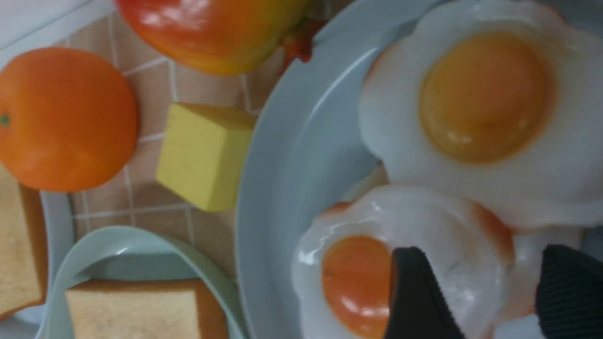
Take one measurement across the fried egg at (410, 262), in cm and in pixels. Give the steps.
Real size ≈ 8.0 cm
Edge pixels: (292, 262), (513, 262)
Apparent size = 513 - 292 = 221 px
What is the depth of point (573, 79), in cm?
12.1
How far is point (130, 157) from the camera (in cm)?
24.3
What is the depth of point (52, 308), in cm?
27.0
